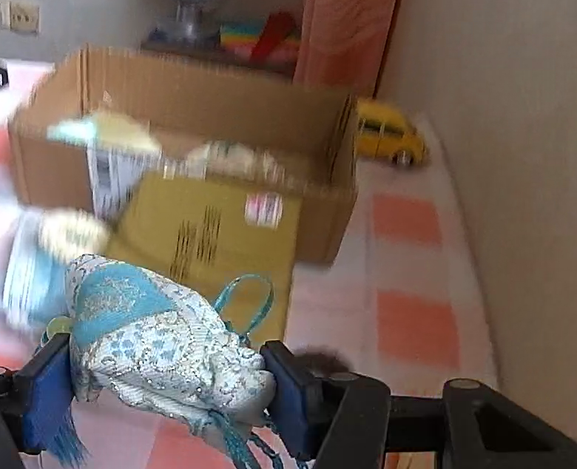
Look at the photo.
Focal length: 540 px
Q: In this picture, how far from the camera is the spot at x=336, y=22? A rough figure will do.
A: 85 cm.
Q: Compute the depth difference, the spot at x=141, y=9 minus the spot at x=552, y=174. A rough figure will do.
A: 94 cm.
Q: How far off is the spot at x=239, y=442 from the spot at x=336, y=22? A rough figure will do.
A: 83 cm.
Q: How far is it from the spot at x=318, y=137 over to the spot at x=116, y=319? A rough figure will do.
A: 34 cm.
Q: Compare the depth of the spot at x=116, y=319 and the spot at x=342, y=195; which is closer to the camera?
A: The spot at x=116, y=319.
Q: From the camera, how far is the spot at x=318, y=137? A rough figure will do.
A: 44 cm.
Q: Range to the spot at x=239, y=442? A rough figure will do.
A: 13 cm.
Q: Can you estimate how far the spot at x=141, y=9 is from the spot at x=342, y=195? A rough figure will do.
A: 114 cm.
